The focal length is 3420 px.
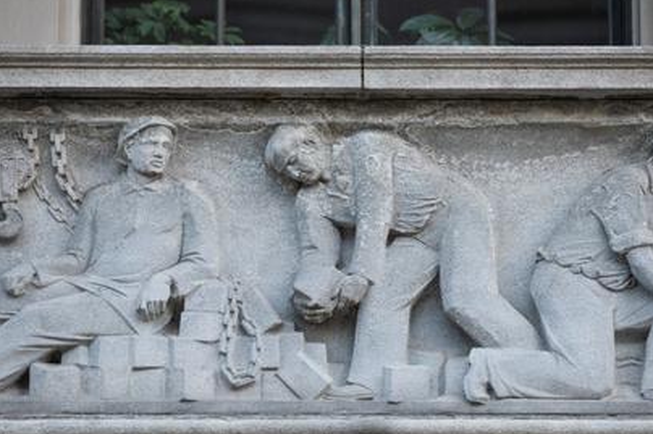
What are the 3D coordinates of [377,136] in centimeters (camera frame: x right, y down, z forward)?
(21, -33, 1413)

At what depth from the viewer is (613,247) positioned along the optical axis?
13.9 m

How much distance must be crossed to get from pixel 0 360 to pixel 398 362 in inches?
62.6

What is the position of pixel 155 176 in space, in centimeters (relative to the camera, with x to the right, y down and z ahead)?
(-70, -17, 1410)

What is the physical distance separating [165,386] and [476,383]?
124cm

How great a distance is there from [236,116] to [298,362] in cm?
114

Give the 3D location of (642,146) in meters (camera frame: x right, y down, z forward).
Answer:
(1.32, -0.30, 14.25)

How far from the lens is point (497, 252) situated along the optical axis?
14.1 meters

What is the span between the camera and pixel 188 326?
13.8m

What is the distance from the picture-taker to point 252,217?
46.5 feet

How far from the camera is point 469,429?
1332cm

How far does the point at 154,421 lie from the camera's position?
13.3 metres

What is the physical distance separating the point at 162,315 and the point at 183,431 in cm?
63

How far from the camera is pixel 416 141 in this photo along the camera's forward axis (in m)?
14.2

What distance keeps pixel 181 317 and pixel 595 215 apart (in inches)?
68.8

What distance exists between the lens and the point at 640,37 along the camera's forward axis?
15.2 metres

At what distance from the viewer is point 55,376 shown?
44.9 feet

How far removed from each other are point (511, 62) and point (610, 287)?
39.8 inches
